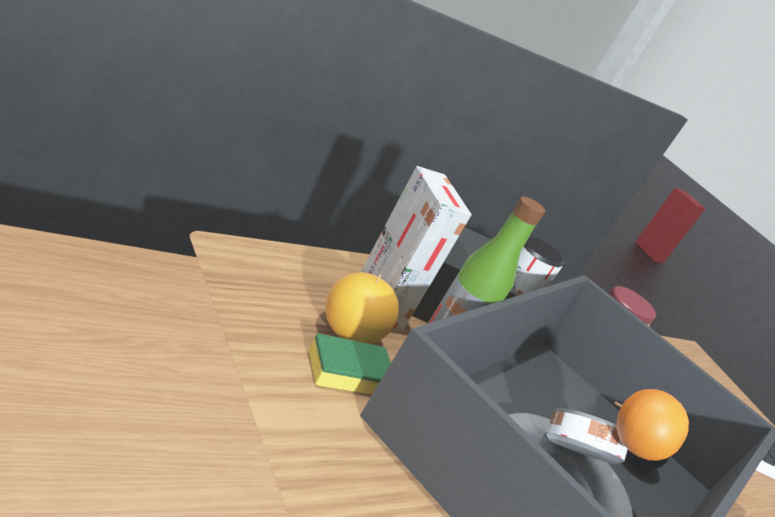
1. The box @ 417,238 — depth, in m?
0.818
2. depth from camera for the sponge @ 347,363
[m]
0.740
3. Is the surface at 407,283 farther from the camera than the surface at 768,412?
No.
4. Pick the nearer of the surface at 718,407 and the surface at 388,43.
surface at 718,407
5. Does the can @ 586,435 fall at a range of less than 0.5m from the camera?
No.
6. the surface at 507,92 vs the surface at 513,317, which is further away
surface at 507,92
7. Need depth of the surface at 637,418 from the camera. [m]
0.699
